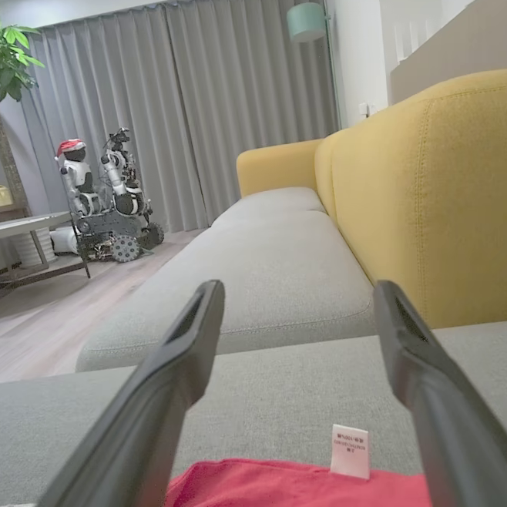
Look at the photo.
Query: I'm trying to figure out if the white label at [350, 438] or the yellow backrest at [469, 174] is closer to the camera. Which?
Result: the white label
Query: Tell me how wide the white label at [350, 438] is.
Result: 2.5 cm
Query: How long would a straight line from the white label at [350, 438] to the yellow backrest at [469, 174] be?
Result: 40.6 cm
